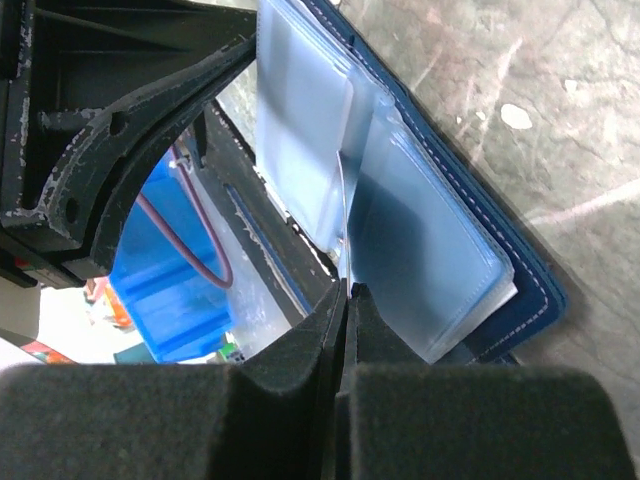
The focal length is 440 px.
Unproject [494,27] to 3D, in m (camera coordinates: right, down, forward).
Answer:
(0.039, -0.047, 0.092)

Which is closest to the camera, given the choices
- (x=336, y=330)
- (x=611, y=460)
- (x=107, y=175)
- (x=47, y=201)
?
(x=611, y=460)

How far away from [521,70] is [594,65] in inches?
0.65

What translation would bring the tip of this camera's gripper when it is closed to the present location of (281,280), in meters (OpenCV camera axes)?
(-0.037, 0.011, 0.162)

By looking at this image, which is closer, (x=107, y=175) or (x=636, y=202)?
(x=636, y=202)

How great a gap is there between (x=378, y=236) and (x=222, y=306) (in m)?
0.493

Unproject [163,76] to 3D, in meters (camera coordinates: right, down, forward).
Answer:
(-0.057, -0.060, 0.164)

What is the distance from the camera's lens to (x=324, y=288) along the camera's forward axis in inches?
10.05

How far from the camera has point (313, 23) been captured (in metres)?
0.141

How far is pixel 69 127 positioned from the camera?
0.466 ft

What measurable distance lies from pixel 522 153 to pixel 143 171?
0.141 metres

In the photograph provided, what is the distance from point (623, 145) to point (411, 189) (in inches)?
2.53

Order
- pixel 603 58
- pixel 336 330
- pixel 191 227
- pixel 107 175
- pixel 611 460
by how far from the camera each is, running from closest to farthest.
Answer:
pixel 611 460
pixel 603 58
pixel 336 330
pixel 107 175
pixel 191 227

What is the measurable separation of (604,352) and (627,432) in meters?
0.023

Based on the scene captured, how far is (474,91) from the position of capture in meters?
0.104

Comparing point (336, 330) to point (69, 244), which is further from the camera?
point (69, 244)

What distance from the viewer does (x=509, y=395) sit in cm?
3.0

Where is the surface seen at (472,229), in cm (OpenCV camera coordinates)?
(4.2, -0.3, 11.5)

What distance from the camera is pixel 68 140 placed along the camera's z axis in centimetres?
14.4

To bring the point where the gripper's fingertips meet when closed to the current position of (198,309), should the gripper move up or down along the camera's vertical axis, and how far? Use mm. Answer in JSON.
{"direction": "down", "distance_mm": 73}

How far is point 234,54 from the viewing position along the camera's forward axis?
17.6 centimetres

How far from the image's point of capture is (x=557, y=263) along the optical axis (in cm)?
10.1

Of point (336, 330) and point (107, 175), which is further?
point (107, 175)

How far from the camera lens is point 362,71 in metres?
0.131

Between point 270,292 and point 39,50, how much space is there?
0.239 metres

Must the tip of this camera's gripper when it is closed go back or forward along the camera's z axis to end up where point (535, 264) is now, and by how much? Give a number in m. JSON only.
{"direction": "back", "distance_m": 0.046}

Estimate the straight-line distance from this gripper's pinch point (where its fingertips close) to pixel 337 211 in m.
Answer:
0.042
